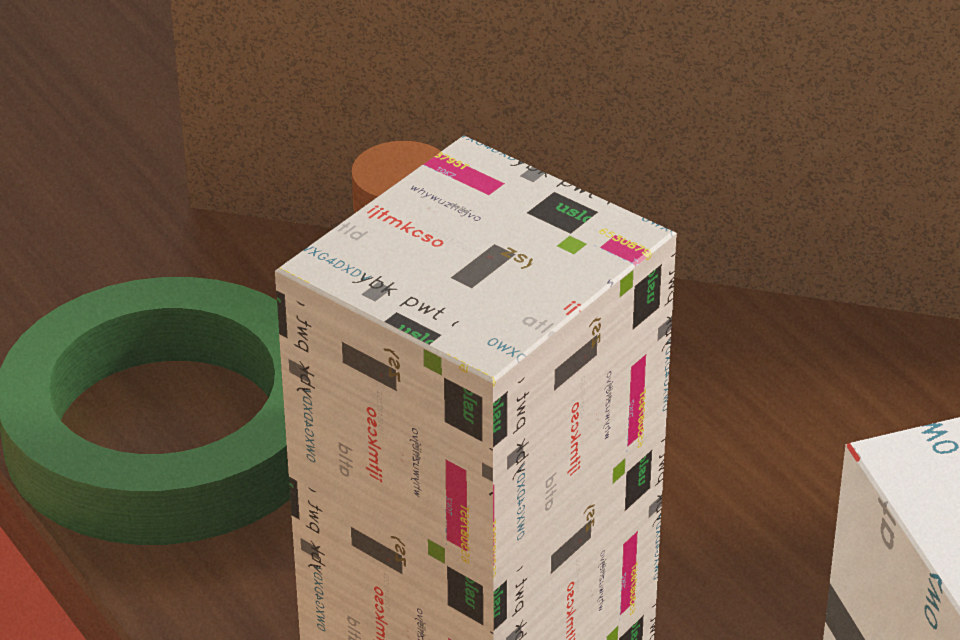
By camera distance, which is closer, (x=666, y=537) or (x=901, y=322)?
(x=666, y=537)

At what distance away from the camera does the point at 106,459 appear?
2.745ft

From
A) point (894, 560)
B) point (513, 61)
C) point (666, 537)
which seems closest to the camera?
point (894, 560)

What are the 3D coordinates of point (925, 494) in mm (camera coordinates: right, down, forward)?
(103, 41, 599)

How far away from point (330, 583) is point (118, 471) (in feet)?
0.571

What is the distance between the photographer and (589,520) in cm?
65.9

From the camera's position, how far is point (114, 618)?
2.673 feet

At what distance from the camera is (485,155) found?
657 mm

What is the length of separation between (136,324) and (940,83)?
288 mm

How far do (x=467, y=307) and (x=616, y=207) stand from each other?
0.054m

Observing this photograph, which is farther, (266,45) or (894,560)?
(266,45)

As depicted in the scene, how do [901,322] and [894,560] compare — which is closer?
[894,560]

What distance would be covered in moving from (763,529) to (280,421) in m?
0.163

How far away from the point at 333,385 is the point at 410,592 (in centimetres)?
6.1

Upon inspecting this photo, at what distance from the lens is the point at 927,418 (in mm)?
887

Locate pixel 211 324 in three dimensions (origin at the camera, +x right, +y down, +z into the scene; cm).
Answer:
(-9.4, 0.2, 89.9)

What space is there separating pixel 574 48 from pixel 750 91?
6.3 centimetres

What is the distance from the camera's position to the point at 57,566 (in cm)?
84.3

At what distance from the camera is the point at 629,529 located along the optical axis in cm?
68.0

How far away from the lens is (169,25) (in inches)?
42.64

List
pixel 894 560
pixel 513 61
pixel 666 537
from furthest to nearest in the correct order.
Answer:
pixel 513 61 > pixel 666 537 > pixel 894 560

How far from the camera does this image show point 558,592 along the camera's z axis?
66.1cm

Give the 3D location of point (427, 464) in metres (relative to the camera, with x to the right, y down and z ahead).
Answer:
(-0.013, 0.035, 0.622)
